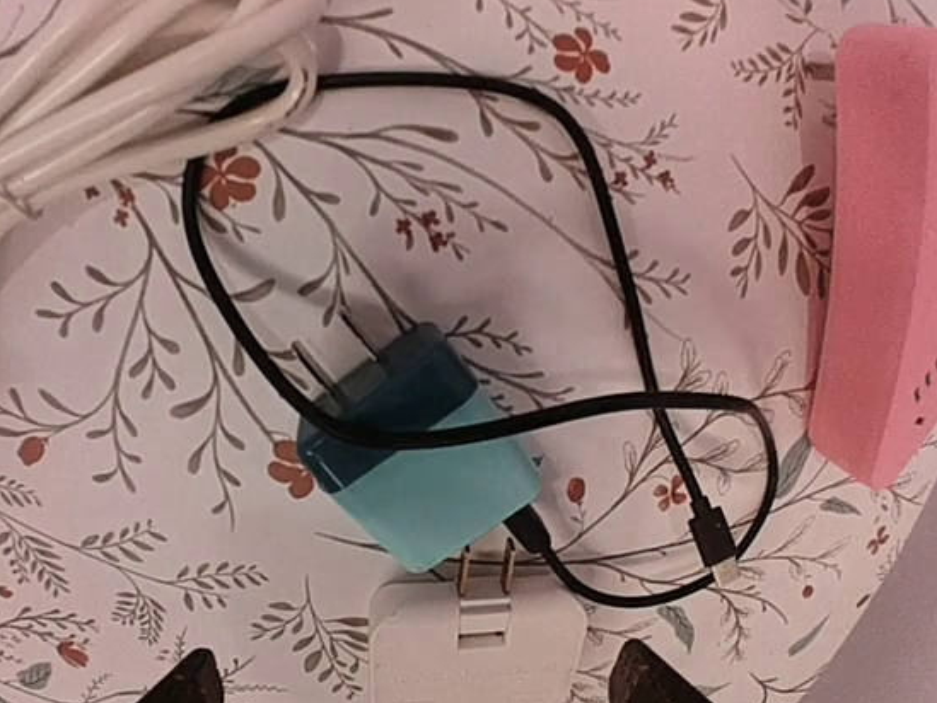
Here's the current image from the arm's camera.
Going by the photo, to move the teal plug at (434, 459) to where the pink power strip at (883, 248) is, would you go right or left? Return JSON.
=> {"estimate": "right"}
is the white plug at (466, 664) on the left or right of the robot's hand in this shot? Return JSON.
=> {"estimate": "right"}
vertically in the picture, does the white plug at (466, 664) go down or up to reach the pink power strip at (883, 248)? Return JSON.
=> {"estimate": "up"}
In image coordinates, must the teal plug at (434, 459) move up or down to reach the pink power strip at (883, 248)? Return JSON.
=> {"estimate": "up"}
